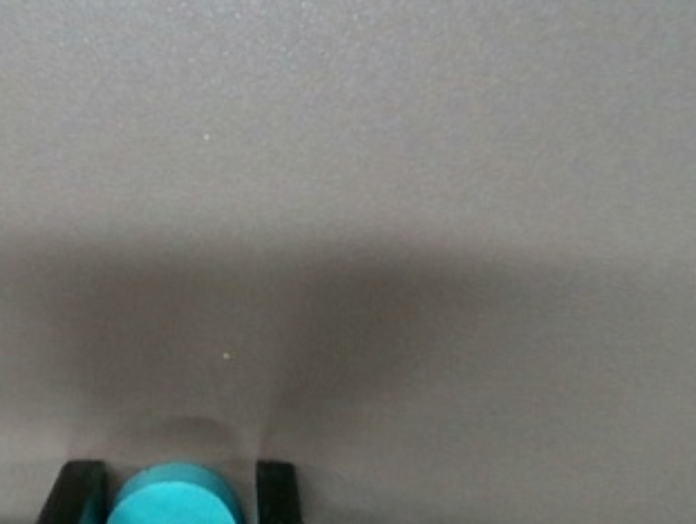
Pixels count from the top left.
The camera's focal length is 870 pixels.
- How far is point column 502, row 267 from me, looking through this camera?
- Close to 0.156m.
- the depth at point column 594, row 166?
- Roughly 0.155m from the viewpoint.
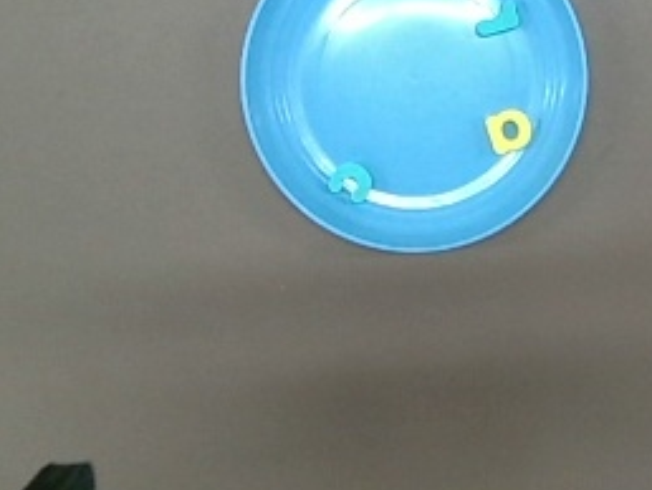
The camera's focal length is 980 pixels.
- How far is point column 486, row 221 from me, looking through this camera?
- Close to 0.566m.
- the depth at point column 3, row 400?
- Roughly 0.633m from the viewpoint.
